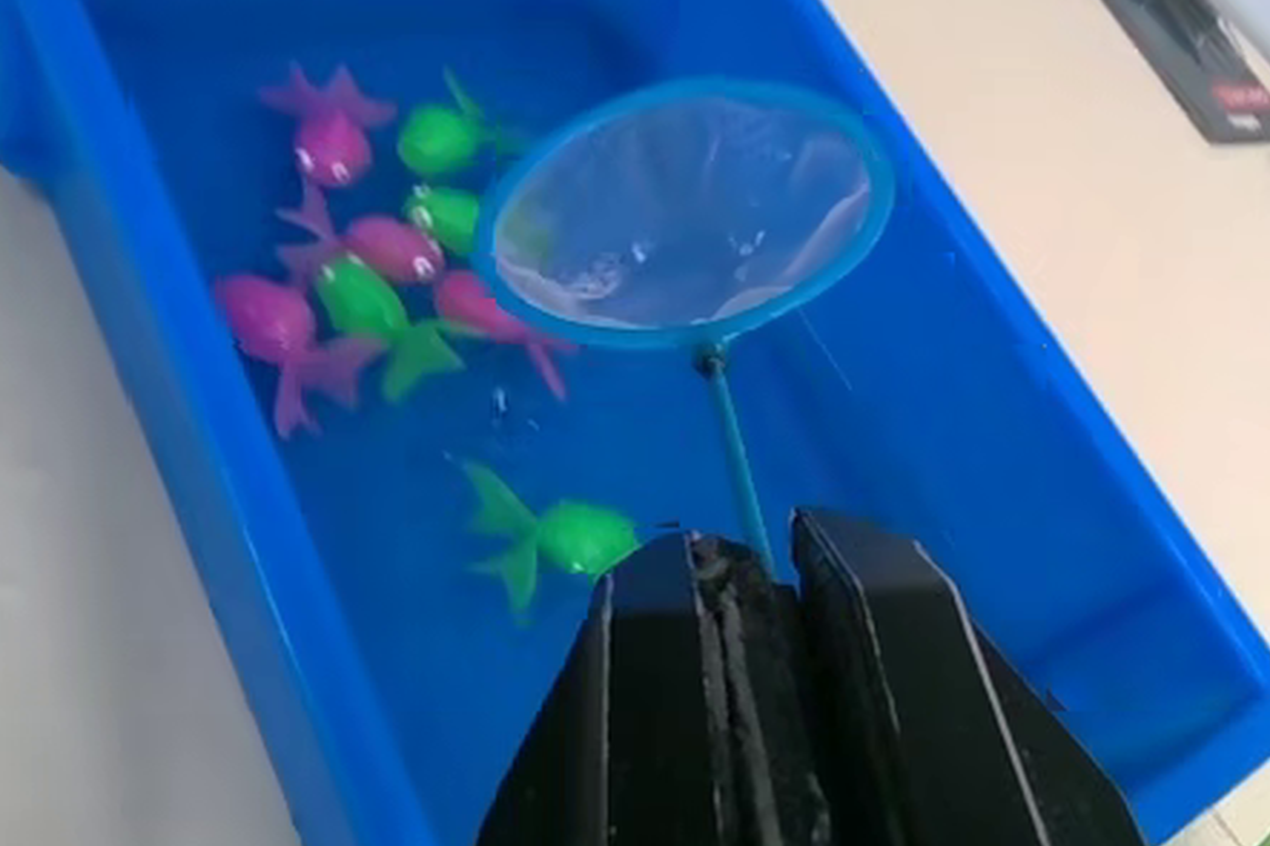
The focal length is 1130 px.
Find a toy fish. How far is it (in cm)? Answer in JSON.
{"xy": [336, 293], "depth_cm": 25.1}
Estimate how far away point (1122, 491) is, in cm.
25.7
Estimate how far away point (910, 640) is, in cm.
6.9
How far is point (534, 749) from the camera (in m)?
0.07
